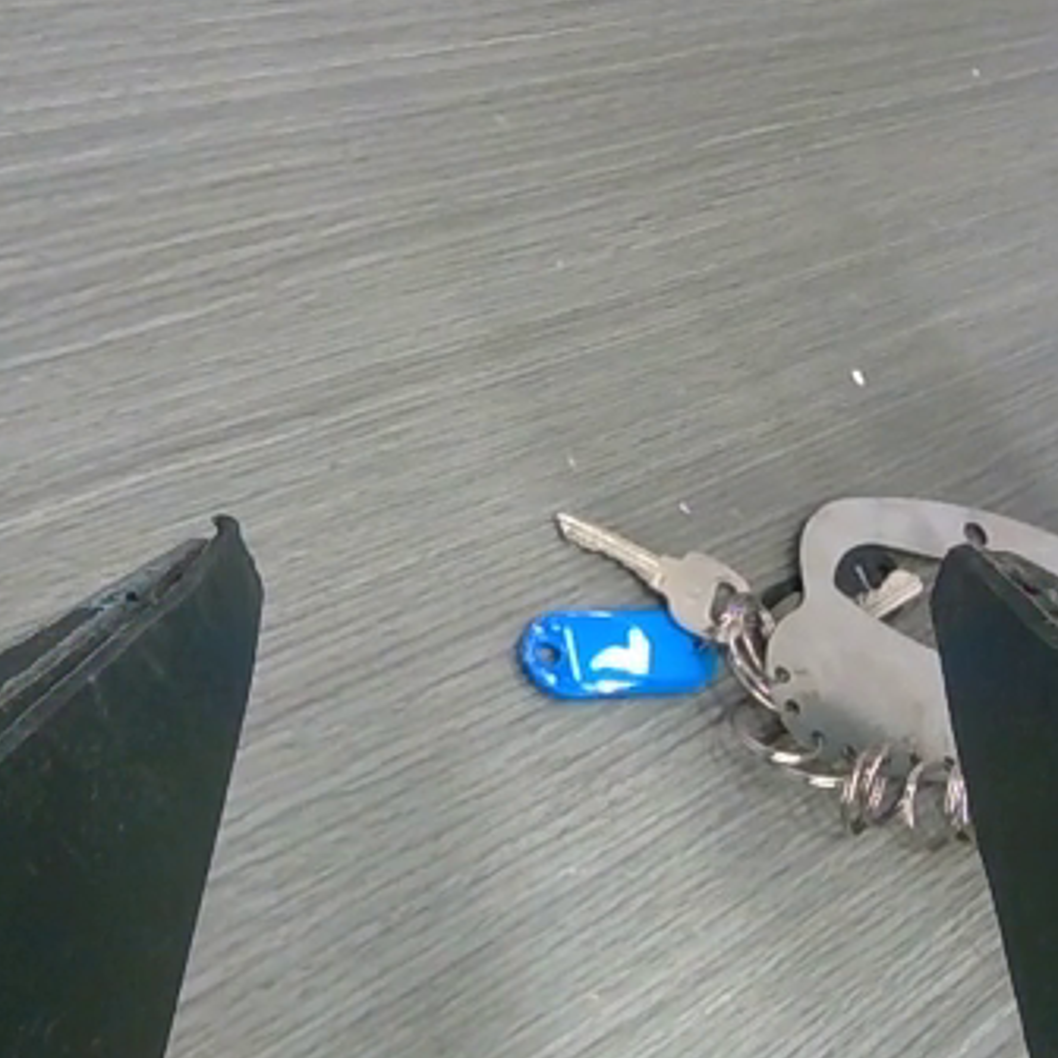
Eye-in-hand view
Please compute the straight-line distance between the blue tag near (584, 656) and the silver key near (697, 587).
Just about 4.0 cm.
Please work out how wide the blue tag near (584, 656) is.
It measures about 2.0 cm.
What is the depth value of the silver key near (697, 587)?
It's about 31.0 cm away.
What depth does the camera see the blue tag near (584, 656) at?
It's about 28.3 cm away.
